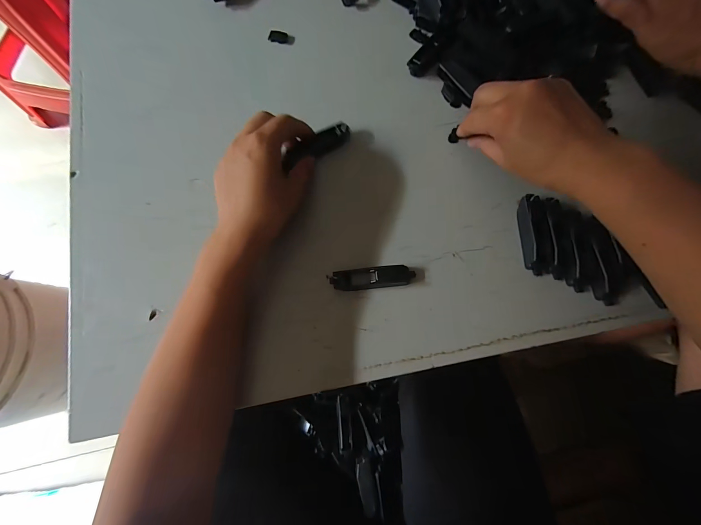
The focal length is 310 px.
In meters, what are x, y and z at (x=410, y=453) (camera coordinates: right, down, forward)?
(0.077, 0.244, 0.396)

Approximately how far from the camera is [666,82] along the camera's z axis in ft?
1.091

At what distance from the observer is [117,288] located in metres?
0.282

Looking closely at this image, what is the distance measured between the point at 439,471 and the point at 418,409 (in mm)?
75

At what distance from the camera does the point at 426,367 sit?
0.894ft

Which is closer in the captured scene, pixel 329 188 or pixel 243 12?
pixel 329 188

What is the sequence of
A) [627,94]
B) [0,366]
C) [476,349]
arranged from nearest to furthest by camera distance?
[476,349], [627,94], [0,366]

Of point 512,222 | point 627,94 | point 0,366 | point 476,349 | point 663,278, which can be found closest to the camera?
point 663,278

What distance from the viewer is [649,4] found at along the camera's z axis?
0.963ft

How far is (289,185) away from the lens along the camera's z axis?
0.272 metres

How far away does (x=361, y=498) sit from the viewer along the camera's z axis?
38.4 centimetres

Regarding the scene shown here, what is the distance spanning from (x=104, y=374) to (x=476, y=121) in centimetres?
37.8

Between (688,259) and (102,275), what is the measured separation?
0.437m

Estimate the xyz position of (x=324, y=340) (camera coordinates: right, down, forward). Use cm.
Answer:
(-2.3, 6.9, 27.7)

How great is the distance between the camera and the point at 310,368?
0.881 ft

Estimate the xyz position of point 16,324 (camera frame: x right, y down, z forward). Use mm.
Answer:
(-568, 106, 528)

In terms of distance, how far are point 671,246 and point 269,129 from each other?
285mm

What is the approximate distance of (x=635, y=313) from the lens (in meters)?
0.281

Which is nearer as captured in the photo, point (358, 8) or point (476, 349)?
point (476, 349)

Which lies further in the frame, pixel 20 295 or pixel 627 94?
pixel 20 295

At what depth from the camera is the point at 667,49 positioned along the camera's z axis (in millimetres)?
297

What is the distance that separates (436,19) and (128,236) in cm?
38.6

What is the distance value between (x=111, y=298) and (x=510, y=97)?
1.216 ft
